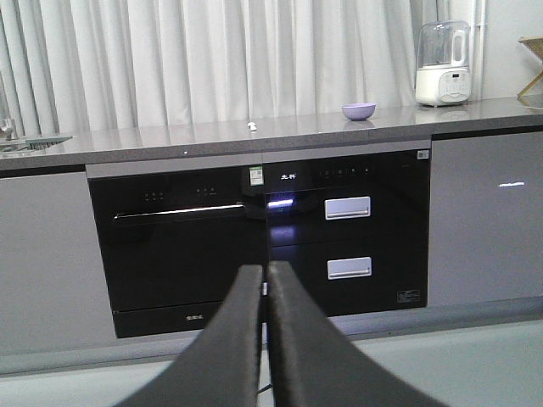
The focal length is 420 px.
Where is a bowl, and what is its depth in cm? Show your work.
Position in the image: (355, 110)
Opposite edges: (343, 111), (373, 111)
Span in the image = 373 − 343 = 30 px
Real span ≈ 11.4 cm
Distance = focal length × real span / span in the image = 420 × 11.4 / 30 = 159.6 cm
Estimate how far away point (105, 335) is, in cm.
155.3
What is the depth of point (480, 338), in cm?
158.6
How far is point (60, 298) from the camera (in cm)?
149.3
